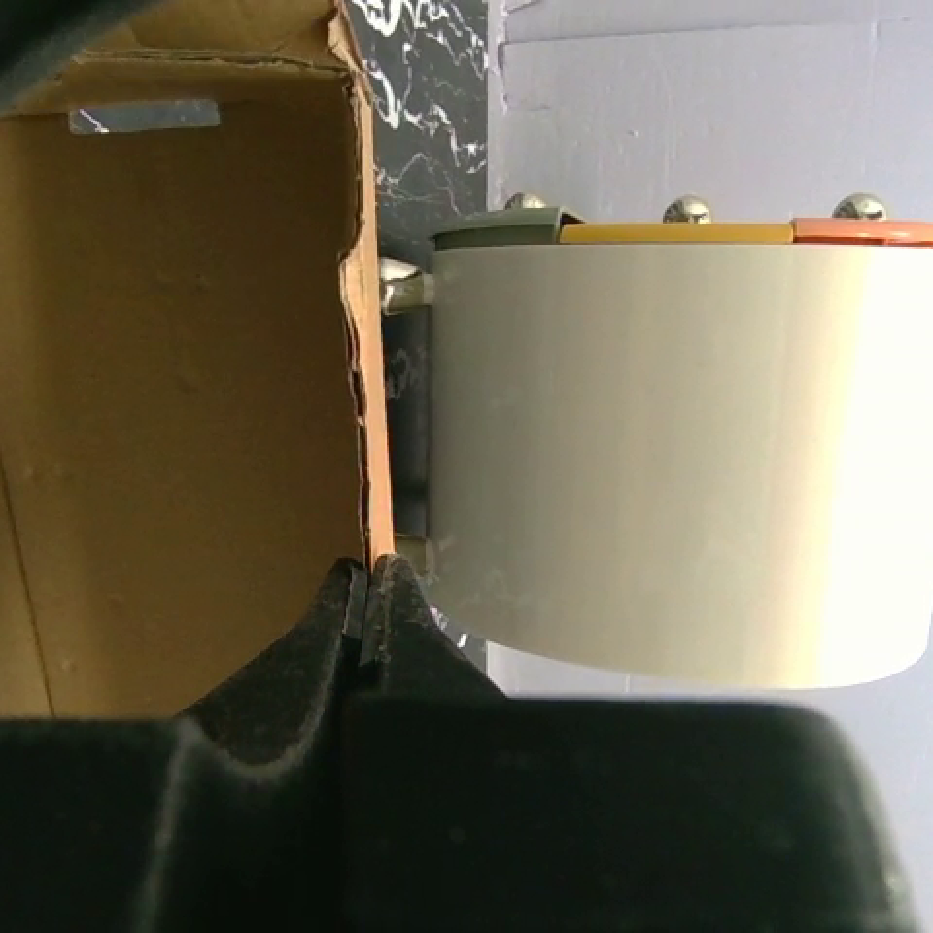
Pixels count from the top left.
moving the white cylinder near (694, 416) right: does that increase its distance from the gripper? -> Yes.
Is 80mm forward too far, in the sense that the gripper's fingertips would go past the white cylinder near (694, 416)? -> No.
